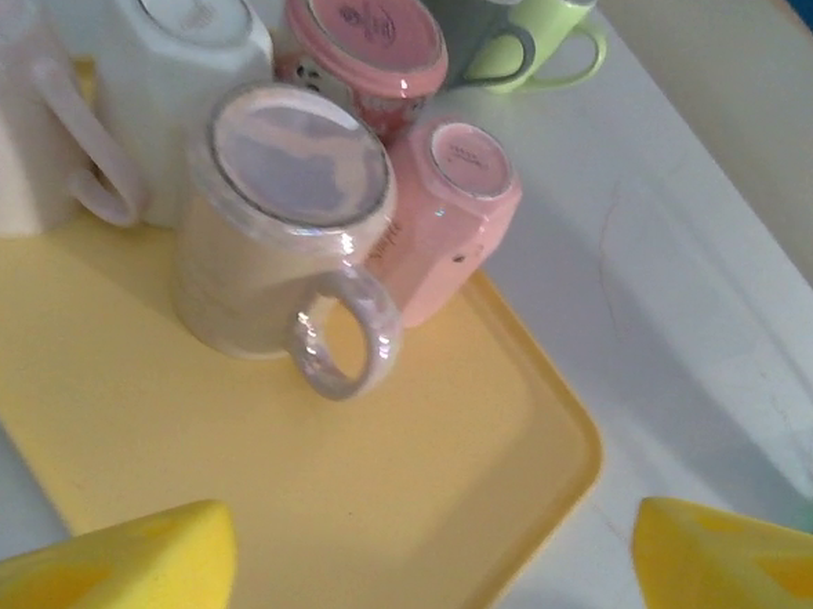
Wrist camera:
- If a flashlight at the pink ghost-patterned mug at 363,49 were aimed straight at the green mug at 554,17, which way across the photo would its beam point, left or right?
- right
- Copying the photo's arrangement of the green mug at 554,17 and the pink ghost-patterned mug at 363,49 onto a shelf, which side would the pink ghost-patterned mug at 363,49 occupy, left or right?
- left
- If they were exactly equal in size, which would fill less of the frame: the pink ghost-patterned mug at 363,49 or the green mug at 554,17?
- the green mug
